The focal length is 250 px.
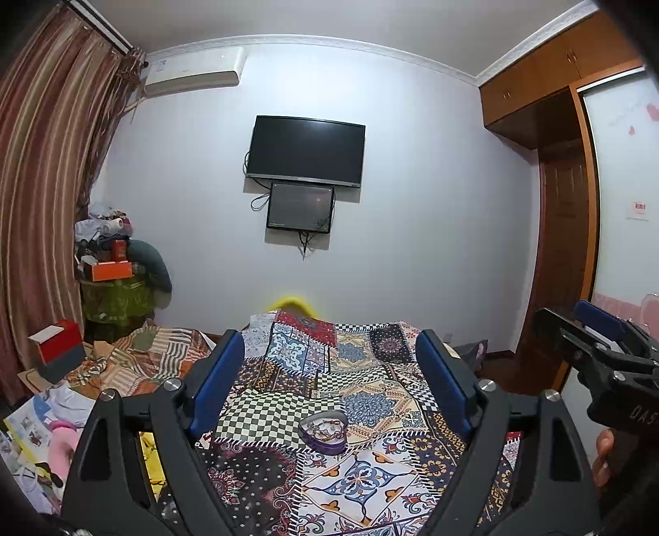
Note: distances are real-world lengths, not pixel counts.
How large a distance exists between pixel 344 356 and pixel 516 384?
169.6 cm

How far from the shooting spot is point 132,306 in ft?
4.015

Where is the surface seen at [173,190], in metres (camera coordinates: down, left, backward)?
(-0.530, 1.107, -1.486)

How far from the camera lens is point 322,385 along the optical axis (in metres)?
0.666

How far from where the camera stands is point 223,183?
4.998 feet

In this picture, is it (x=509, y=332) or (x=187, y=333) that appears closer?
(x=187, y=333)

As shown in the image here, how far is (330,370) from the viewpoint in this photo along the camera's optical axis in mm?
757

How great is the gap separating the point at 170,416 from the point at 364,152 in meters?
1.751

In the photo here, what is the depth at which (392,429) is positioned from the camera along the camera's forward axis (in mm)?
407

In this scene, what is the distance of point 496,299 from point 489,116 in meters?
1.569

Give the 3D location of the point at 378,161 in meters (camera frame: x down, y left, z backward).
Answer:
(-0.711, -0.326, -1.599)

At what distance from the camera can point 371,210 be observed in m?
1.640

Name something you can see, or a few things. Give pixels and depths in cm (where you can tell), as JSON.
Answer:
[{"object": "black TV", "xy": [304, 150], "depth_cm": 148.0}, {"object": "patchwork bedspread", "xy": [370, 371], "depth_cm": 72.1}, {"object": "striped curtain", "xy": [41, 185]}, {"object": "wooden wardrobe", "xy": [568, 205]}, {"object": "purple heart-shaped jewelry box", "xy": [323, 431], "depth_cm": 41.5}]

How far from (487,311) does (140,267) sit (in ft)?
8.691

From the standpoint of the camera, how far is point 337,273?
1678 millimetres

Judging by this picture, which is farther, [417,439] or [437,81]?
[437,81]

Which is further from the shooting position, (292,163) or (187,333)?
(292,163)

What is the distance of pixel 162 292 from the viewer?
5.129 feet
